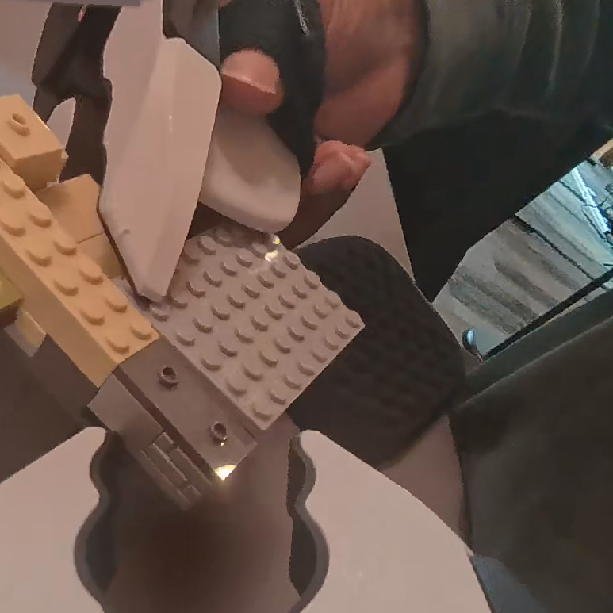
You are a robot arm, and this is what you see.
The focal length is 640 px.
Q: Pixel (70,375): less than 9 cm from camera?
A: no
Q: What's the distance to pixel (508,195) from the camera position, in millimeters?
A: 1031 mm
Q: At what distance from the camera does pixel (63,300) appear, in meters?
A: 0.130 m
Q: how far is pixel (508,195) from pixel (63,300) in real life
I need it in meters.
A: 0.966 m
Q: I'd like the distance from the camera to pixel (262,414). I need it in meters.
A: 0.139 m
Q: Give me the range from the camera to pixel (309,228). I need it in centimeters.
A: 25.8 cm
